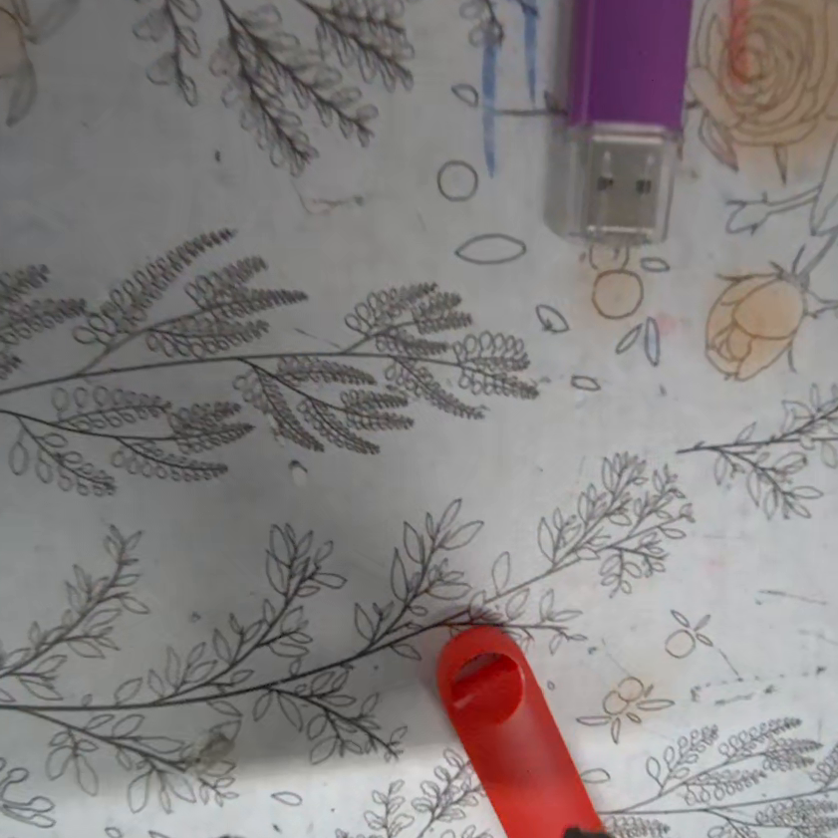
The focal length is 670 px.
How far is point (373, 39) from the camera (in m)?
0.10
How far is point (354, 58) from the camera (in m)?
0.10
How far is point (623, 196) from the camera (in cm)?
10.0
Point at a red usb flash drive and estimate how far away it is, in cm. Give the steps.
Position in the image: (486, 681)
Opposite edges: (484, 787), (566, 749)
Apparent span = sqrt((566 - 484)**2 + (787 - 749)**2) = 90 px
Real span ~ 1.6 cm
Distance from the camera = focal length * real span / apparent span = 670 * 1.6 / 90 = 11.9 cm
